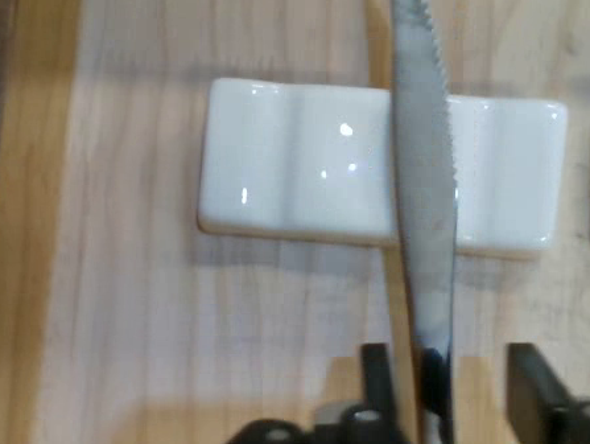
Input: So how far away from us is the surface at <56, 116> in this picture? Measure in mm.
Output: Approx. 261 millimetres.
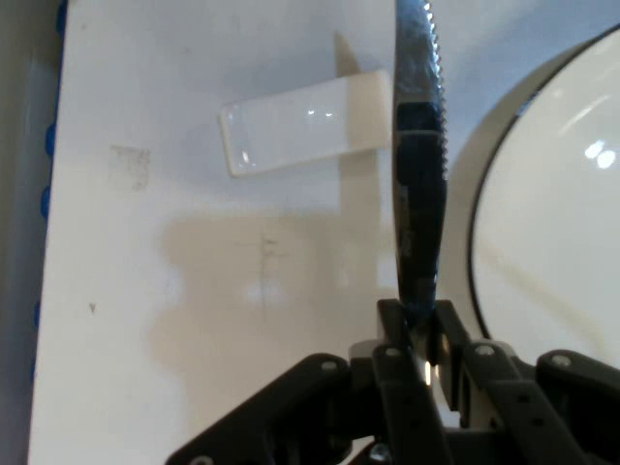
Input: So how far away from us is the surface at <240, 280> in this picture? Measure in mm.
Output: Approx. 272 millimetres.
